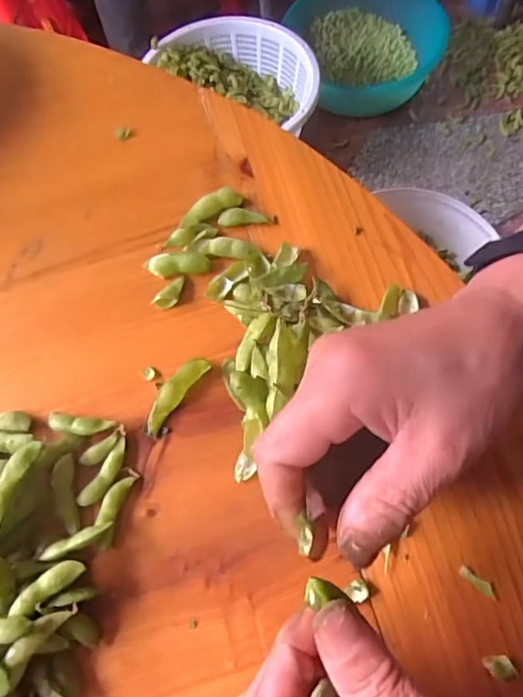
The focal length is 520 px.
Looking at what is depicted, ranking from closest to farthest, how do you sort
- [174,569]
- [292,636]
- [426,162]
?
1. [292,636]
2. [174,569]
3. [426,162]

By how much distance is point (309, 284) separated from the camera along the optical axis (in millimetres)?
305

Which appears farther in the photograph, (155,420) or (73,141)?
(73,141)

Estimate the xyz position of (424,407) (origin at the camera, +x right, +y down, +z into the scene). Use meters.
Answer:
(0.059, 0.021, 0.186)

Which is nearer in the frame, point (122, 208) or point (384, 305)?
point (384, 305)

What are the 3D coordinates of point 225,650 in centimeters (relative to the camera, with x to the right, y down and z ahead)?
(-1.6, 13.9, 24.7)

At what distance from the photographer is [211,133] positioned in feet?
1.194

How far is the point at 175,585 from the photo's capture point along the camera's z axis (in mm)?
260

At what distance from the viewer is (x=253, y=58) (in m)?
1.247

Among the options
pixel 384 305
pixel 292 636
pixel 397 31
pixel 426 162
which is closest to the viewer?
pixel 292 636

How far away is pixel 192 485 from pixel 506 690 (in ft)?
0.563

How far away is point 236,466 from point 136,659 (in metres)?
0.098

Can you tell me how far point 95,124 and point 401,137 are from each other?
1.153 m

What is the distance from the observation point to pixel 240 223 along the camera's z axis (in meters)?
0.331

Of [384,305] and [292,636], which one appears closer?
[292,636]

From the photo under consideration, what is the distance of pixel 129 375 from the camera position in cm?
30.1

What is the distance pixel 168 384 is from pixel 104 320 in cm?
6.5

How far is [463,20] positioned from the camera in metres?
1.537

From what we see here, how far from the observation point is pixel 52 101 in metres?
0.384

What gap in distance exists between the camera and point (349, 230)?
1.071 feet

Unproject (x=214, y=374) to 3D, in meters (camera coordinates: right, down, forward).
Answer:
(-0.026, 0.014, 0.297)

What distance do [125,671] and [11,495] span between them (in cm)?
9.8

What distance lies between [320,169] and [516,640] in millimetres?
287
